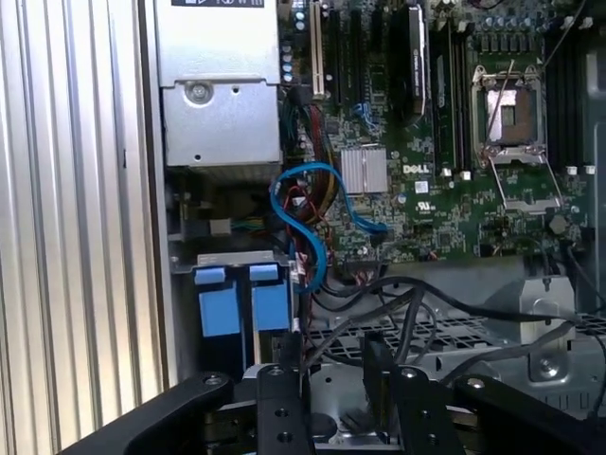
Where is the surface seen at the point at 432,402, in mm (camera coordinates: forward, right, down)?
(93, 32, 42)

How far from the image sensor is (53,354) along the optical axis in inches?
13.70

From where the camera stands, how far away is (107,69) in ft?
1.143

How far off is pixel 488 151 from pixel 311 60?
19.6 cm

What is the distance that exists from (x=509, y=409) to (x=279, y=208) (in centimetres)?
19.2

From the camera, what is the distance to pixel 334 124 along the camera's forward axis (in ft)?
1.166

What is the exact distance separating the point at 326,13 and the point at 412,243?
232 millimetres

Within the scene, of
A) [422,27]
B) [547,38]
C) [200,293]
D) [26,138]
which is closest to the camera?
[200,293]

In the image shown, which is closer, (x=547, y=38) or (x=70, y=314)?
(x=70, y=314)

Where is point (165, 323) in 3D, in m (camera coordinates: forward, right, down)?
(0.204, -0.075, 0.050)

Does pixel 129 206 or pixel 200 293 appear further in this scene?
pixel 129 206

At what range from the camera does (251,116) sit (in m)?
0.207

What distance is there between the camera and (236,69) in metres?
0.204

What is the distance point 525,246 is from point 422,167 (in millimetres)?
139

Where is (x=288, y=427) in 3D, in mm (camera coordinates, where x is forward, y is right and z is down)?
(83, -3, 43)

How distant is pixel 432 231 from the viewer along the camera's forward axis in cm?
37.5

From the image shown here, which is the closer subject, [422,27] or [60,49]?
[422,27]

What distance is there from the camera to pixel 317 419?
0.883 feet

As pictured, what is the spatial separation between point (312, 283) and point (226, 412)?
0.549ft

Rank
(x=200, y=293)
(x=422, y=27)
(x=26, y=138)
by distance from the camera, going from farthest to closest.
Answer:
1. (x=26, y=138)
2. (x=422, y=27)
3. (x=200, y=293)

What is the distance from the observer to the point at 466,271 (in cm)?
39.4

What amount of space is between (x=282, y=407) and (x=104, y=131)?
34.4cm

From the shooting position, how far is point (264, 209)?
13.61 inches
